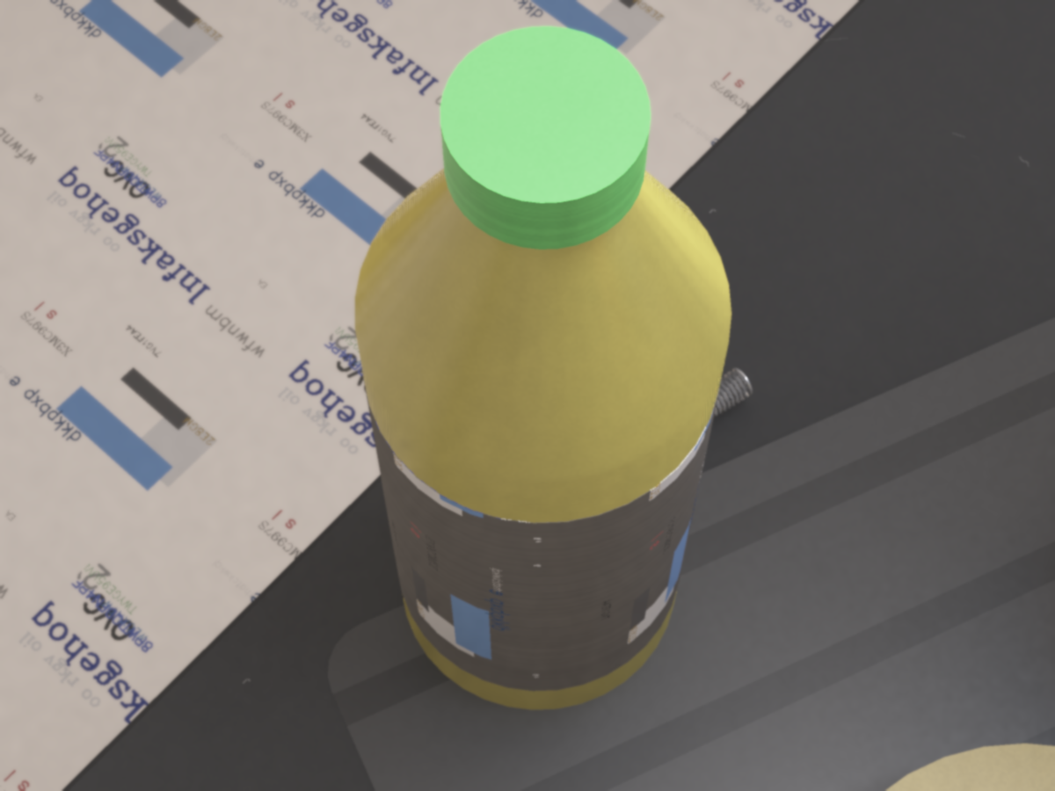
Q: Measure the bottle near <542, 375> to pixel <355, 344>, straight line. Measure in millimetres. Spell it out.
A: one thousand one hundred forty-two millimetres
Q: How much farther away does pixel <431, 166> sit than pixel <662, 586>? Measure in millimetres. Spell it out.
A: one thousand one hundred five millimetres
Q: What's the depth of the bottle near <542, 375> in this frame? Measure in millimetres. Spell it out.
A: two hundred ninety-seven millimetres
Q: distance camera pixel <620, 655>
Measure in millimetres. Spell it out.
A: four hundred eleven millimetres
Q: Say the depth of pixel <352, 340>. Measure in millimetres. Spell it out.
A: one thousand four hundred thirty-two millimetres
